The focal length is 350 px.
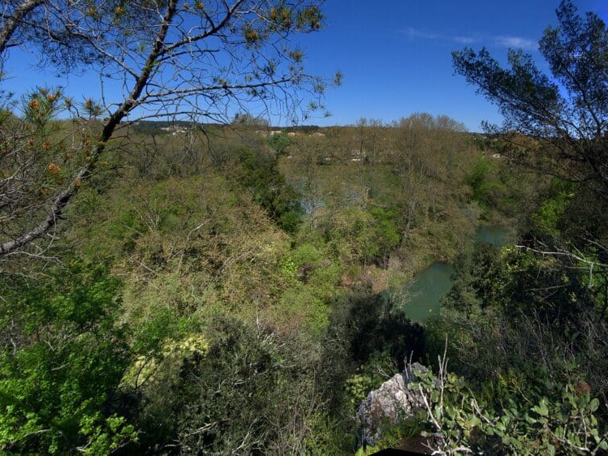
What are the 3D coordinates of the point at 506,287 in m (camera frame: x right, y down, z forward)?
(6.31, 1.86, 10.28)

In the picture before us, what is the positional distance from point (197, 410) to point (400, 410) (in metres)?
3.41

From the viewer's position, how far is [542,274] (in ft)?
29.1

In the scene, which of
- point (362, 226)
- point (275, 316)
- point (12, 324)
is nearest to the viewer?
point (12, 324)

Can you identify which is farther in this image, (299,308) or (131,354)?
(299,308)

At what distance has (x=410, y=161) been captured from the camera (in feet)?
71.3

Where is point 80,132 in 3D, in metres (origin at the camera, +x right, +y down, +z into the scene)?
(-1.42, -0.61, 2.36)

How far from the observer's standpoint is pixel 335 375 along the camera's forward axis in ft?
26.8

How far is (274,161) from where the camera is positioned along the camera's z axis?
18996 mm

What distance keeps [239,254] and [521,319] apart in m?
9.57

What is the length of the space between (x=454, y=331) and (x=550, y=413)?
9.84 m

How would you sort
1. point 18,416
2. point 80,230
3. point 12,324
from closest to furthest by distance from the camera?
point 18,416 < point 12,324 < point 80,230

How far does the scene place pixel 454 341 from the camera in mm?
10431

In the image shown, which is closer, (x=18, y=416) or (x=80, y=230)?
(x=18, y=416)

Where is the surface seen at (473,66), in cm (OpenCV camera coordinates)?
(306, -292, 600)

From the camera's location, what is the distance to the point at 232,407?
5899 mm

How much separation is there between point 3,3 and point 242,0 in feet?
5.08

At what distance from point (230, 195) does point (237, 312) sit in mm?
5906

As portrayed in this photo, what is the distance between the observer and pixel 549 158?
19.1 ft

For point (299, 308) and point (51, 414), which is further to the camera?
point (299, 308)

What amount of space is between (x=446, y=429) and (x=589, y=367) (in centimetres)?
338

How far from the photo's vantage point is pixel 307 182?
19.9 m

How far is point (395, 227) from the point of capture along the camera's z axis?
20349mm
